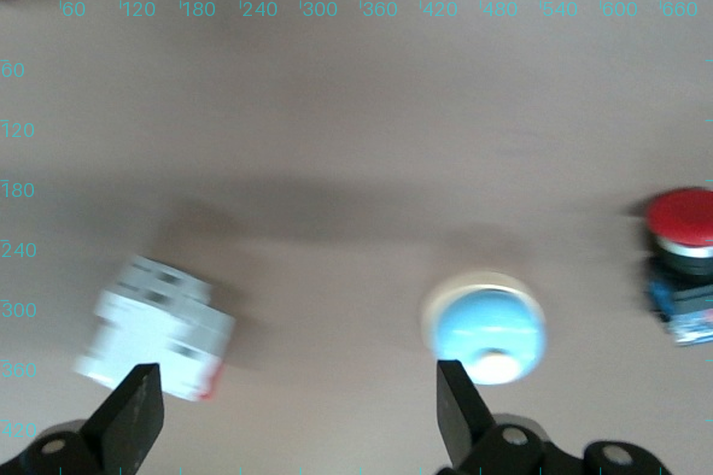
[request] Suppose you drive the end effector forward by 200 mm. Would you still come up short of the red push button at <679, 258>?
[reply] No.
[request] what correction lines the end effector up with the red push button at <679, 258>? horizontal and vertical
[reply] Move the gripper 182 mm to the right and 24 mm up.
